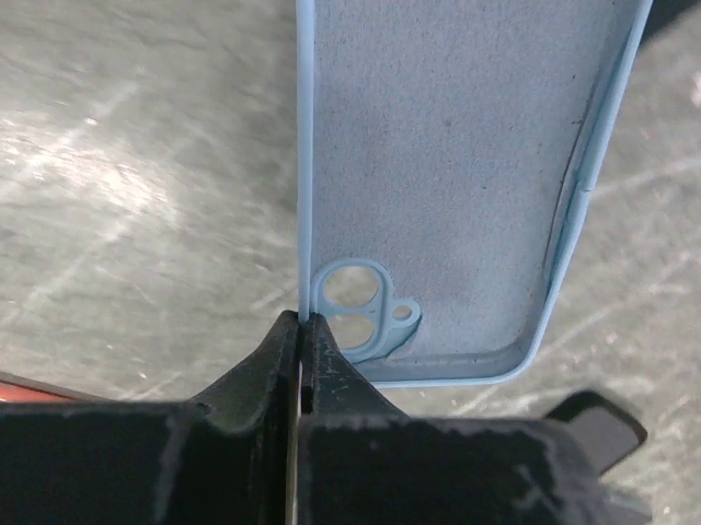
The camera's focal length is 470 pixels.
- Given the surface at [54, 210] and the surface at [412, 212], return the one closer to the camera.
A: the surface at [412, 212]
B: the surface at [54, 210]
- A
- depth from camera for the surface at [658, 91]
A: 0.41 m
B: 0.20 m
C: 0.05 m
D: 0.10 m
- B
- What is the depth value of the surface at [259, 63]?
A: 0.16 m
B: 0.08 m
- A
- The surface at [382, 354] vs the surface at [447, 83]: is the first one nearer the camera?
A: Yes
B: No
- B
